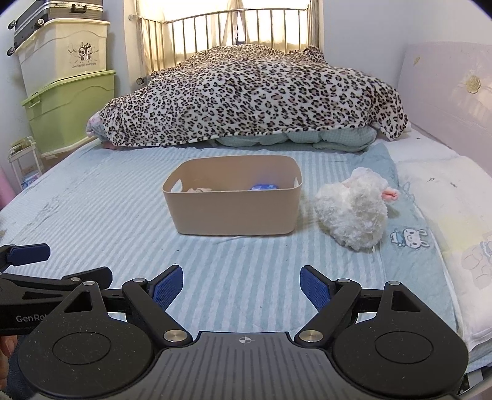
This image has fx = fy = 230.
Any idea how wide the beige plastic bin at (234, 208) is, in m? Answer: approx. 0.274 meters
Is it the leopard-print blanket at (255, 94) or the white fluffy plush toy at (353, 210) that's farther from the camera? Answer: the leopard-print blanket
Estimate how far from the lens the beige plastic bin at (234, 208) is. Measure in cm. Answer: approx. 45.0 centimeters
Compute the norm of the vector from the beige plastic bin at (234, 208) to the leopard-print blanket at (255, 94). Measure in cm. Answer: approx. 58.0 centimeters
